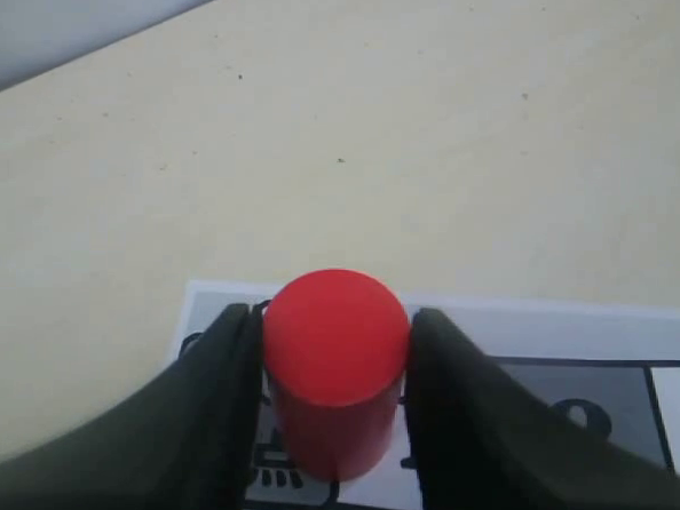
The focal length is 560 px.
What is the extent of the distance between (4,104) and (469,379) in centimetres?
25.2

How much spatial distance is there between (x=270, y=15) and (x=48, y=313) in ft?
0.600

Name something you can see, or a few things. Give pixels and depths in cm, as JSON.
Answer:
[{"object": "printed board", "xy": [622, 329], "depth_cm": 18.2}]

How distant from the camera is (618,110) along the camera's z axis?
0.239 meters

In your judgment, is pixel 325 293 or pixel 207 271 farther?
pixel 207 271

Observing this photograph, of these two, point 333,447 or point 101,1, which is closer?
point 333,447

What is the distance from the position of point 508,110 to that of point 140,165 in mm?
157

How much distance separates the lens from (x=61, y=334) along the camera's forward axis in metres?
0.187

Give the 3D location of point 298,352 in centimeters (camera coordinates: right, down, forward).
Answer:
(-0.8, 2.0, 11.5)

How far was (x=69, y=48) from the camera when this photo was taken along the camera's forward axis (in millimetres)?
277

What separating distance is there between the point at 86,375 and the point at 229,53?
16.5 centimetres

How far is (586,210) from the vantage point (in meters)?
0.209

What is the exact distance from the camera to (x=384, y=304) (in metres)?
0.121

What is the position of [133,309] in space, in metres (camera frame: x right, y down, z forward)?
(-0.069, 0.018, 0.191)

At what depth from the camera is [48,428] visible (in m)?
0.170

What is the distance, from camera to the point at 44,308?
193mm

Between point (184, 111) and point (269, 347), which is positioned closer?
point (269, 347)

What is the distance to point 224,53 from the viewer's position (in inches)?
10.62
